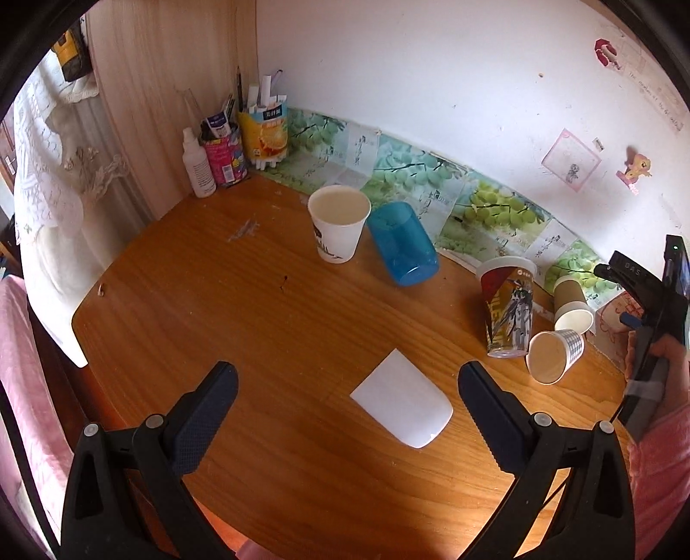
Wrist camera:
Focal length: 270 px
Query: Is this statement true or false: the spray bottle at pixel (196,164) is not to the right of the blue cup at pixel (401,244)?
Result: true
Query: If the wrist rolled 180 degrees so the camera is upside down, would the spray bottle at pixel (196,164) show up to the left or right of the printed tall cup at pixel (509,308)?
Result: right
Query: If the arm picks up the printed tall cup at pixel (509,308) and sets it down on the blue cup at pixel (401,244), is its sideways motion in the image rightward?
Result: no
